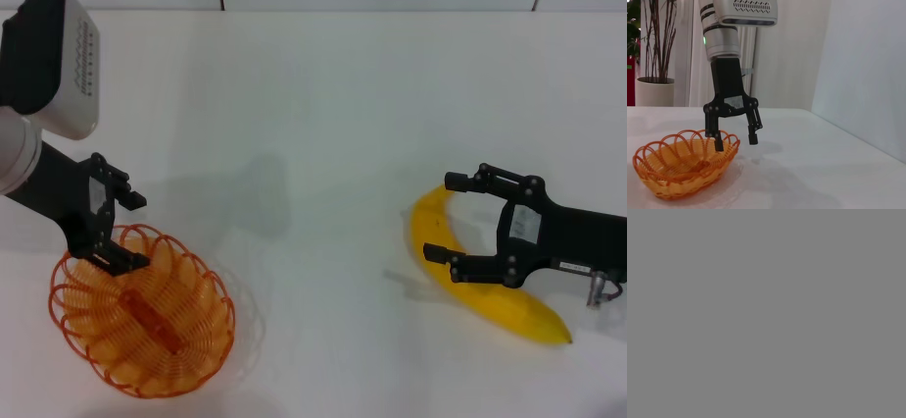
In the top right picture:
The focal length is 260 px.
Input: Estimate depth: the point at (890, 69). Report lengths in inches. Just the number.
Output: 23.3
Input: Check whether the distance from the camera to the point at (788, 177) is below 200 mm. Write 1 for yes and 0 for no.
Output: 0
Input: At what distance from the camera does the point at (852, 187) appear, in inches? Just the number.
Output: 16.6
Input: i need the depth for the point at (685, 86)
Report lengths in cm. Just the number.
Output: 194.9
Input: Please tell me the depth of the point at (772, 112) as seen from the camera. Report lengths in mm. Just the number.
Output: 828
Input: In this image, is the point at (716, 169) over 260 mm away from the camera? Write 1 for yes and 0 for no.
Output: 1
